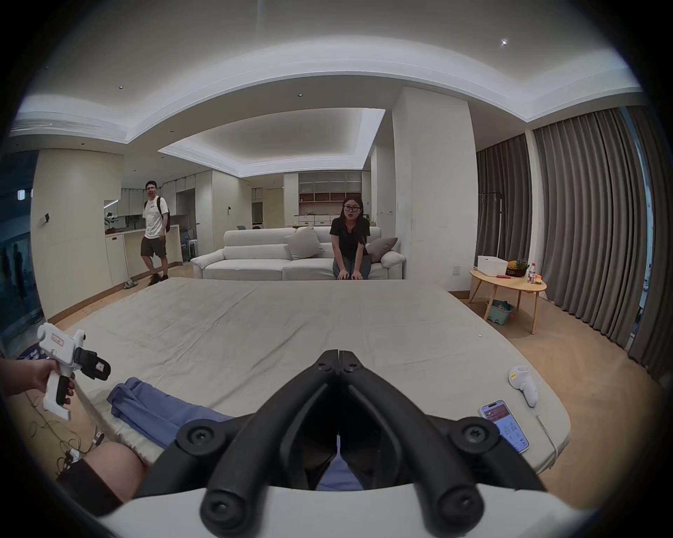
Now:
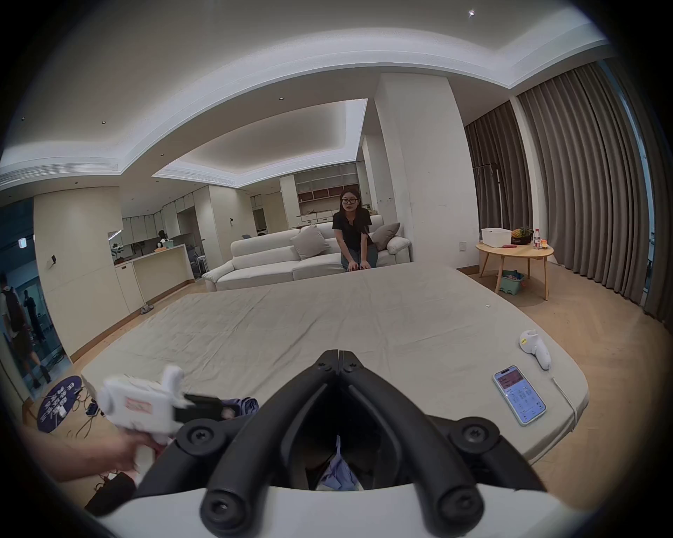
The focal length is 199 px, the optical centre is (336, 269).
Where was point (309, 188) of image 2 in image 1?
[311, 190]
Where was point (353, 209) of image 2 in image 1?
[354, 217]
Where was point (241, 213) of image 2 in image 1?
[240, 204]
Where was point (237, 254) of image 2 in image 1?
[229, 243]
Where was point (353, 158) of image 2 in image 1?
[360, 166]
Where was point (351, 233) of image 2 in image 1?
[347, 240]
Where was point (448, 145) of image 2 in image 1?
[458, 168]
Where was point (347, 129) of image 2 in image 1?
[359, 136]
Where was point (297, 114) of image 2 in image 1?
[313, 114]
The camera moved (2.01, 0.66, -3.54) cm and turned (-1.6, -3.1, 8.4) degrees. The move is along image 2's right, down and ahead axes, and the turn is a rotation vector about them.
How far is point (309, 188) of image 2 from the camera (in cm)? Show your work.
Same point in image 1: (311, 190)
Lens distortion: small
Corrected for the turn = (311, 190) rotated by (1.6, 3.1, -8.4) degrees = (310, 188)
Parallax in x = 310 - 309 = 1 px, too small to triangulate
Estimated depth ≈ 572.2 cm
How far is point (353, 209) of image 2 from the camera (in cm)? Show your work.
Same point in image 1: (354, 217)
Lens distortion: small
Corrected for the turn = (354, 217) rotated by (1.6, 3.1, -8.4) degrees = (357, 208)
Parallax in x = 357 - 353 = 4 px, too small to triangulate
Estimated depth ≈ 185.9 cm
